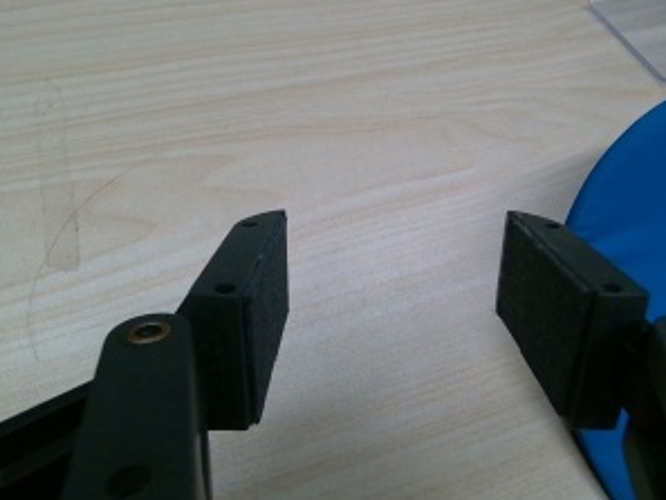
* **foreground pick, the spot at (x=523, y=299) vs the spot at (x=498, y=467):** the spot at (x=523, y=299)
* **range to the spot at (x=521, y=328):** 96 millimeters
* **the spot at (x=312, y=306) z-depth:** 151 millimeters
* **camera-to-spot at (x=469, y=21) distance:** 231 millimeters
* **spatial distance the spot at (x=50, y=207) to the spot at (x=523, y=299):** 154 millimeters
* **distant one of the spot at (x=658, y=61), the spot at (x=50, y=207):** the spot at (x=658, y=61)
